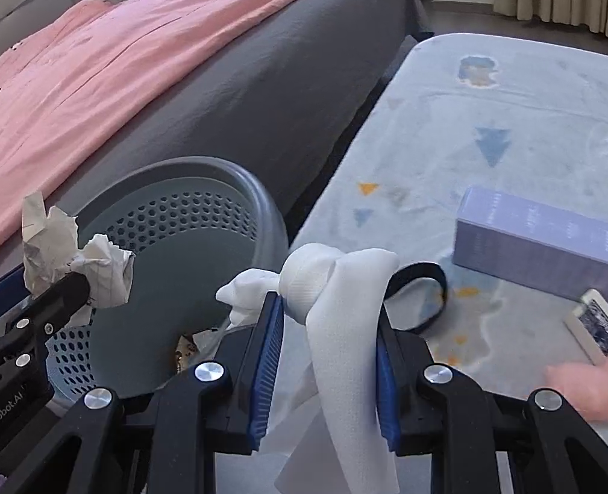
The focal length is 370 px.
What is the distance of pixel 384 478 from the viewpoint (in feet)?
0.295

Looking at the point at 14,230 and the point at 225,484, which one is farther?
the point at 14,230

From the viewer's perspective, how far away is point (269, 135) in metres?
0.554

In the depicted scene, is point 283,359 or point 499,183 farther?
point 499,183

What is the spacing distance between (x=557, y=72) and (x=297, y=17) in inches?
18.05

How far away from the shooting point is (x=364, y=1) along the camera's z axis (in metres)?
0.713

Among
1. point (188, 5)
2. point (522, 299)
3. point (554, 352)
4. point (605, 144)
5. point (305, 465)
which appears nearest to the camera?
point (305, 465)

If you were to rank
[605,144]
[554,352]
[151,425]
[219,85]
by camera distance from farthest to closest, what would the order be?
[219,85] > [605,144] > [554,352] > [151,425]

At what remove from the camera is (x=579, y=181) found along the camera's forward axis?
0.235 m

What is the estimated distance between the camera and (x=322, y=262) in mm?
118

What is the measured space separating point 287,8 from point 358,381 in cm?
68.9

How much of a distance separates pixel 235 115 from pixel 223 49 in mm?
130

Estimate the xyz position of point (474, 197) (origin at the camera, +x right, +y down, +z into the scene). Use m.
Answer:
(0.101, -0.028, 0.201)

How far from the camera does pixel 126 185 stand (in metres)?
0.358

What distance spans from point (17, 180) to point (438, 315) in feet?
1.532

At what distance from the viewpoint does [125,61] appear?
1.505 ft

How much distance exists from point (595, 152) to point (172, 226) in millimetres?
445

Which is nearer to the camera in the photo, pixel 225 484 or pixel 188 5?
pixel 225 484

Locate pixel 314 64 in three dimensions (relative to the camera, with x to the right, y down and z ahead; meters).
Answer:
(0.016, -0.327, 0.609)

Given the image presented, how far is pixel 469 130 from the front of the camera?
0.302 meters

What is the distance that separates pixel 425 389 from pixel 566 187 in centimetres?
25.4

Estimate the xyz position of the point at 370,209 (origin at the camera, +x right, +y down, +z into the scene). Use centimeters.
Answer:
(5.0, -2.7, 27.3)

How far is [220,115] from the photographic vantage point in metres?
0.469
